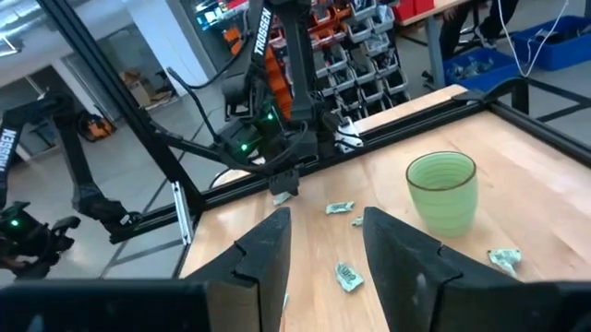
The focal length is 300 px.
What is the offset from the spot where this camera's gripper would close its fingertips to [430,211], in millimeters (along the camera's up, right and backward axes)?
(-42, 173, -301)

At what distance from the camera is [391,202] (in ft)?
1.785

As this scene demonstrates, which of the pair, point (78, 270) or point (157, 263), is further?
point (78, 270)

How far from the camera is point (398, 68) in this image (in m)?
2.231

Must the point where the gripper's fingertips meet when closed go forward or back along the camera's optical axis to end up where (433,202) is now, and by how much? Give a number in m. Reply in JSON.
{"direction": "forward", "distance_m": 0.285}

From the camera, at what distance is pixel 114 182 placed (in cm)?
373.9

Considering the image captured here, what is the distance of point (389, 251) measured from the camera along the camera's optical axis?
0.082 metres

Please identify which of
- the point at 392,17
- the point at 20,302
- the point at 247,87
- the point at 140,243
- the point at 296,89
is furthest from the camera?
the point at 140,243

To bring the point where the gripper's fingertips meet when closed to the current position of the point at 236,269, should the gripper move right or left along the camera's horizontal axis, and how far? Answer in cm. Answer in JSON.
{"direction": "left", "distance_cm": 2.3}

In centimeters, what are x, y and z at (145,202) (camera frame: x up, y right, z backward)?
(-34.0, -149.6, -293.3)

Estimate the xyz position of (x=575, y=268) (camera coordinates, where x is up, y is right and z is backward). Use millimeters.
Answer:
(-116, 319, -341)

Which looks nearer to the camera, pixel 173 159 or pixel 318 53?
pixel 173 159

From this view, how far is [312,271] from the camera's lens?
48.2cm

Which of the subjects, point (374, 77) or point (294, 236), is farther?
point (374, 77)

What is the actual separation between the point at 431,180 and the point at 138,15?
5553mm

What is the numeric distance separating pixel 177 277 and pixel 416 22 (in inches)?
86.13

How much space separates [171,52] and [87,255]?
352.8cm

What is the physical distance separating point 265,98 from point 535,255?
0.458 metres

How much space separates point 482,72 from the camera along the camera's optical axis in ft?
7.891

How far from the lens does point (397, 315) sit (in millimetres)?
79

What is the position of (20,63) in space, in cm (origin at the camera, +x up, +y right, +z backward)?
(159.4, -420.5, -451.4)

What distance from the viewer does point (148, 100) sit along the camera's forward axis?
17.697 feet

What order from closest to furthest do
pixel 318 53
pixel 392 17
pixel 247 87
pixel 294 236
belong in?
pixel 247 87 → pixel 294 236 → pixel 392 17 → pixel 318 53

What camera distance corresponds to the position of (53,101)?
0.681 meters

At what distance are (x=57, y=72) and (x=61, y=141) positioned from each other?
5465mm

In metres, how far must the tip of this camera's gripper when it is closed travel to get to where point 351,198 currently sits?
0.499

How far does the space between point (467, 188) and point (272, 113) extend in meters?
0.340
